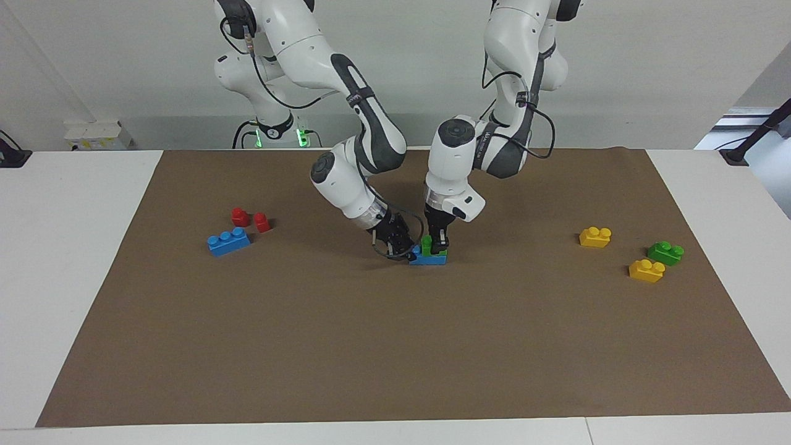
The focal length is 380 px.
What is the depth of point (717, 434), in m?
0.781
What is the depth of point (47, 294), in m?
0.925
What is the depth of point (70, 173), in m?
1.151
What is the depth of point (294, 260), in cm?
99.7
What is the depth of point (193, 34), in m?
1.542
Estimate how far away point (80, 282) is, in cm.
94.6
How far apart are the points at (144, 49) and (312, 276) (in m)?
1.337
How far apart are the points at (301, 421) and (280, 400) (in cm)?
6.3
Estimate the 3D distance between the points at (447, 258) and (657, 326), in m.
0.523
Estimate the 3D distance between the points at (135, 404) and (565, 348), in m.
0.941
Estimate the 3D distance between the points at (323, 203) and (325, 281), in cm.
25.6
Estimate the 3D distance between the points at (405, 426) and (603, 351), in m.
0.482
